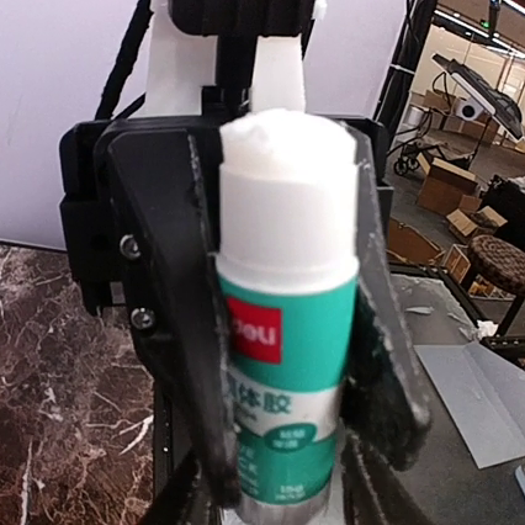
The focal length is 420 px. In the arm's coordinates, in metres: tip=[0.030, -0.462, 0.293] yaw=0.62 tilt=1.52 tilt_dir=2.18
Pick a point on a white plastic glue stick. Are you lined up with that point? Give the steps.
White plastic glue stick: at (287, 263)
Where the gripper would land if it went straight down: (280, 455)
Gap right in the picture ≈ -0.014 m
Gap up in the picture ≈ -0.008 m, after correcting for the viewing angle (in raw pixels, the point is above the landing spot)
Picture right, in the arm's axes = (cos(yaw), sin(yaw)) = (cos(0.62), sin(0.62)) = (0.814, 0.581)
Picture up, in the arm's axes = (-sin(yaw), cos(yaw)) = (-0.581, 0.814)
Move = gap right × picture right + gap up × picture up = -0.014 × (0.814, 0.581) + (-0.008) × (-0.581, 0.814) = (-0.007, -0.015) m
Target = tip + move = (0.030, -0.462) + (-0.007, -0.015) = (0.023, -0.477) m
Length of the move = √((-0.007)² + (-0.015)²) = 0.017 m
Lined up (within 0.02 m)? 0.017 < 0.02, so yes
